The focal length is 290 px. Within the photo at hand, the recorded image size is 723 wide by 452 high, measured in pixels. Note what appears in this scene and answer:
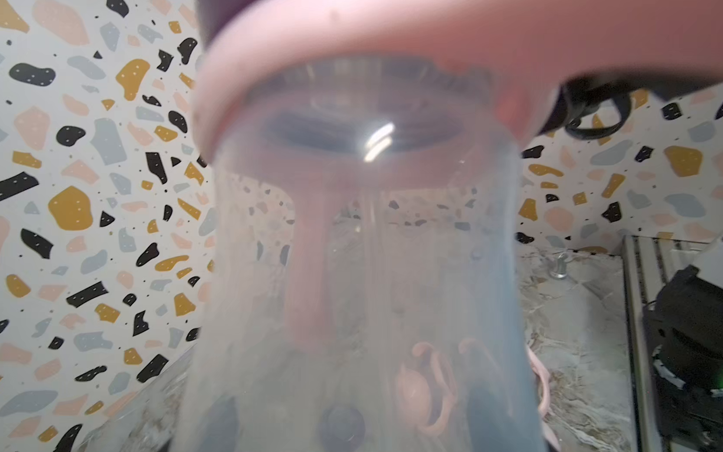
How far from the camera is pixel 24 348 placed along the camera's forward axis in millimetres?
410

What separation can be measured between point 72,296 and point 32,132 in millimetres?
244

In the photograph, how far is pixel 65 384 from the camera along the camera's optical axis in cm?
45.4

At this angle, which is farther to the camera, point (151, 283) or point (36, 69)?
point (151, 283)

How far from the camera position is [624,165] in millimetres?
610

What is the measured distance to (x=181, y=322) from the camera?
609 millimetres

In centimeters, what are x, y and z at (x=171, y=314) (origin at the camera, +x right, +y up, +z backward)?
(-40.4, -17.6, -59.0)

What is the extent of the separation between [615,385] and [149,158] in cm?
82.6

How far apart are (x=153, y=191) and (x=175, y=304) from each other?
22.5 cm

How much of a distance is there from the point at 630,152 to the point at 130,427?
1034 millimetres

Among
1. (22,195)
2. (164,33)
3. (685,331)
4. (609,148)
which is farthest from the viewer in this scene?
(609,148)

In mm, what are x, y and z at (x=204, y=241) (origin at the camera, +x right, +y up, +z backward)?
(-356, -33, -636)

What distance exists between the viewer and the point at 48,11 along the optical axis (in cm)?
40.9

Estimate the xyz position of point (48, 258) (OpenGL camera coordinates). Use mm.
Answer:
(-492, -47, -426)

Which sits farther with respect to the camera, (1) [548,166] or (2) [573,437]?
(1) [548,166]

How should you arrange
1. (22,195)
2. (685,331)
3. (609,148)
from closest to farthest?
(685,331), (22,195), (609,148)

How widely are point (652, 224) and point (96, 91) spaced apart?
1.064 m

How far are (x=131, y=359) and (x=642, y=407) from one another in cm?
82.4

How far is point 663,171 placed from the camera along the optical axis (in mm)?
589

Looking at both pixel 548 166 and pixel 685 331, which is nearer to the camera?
pixel 685 331

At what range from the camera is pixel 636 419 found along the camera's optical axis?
380 millimetres

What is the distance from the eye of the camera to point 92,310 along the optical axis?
476mm

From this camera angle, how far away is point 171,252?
578 mm
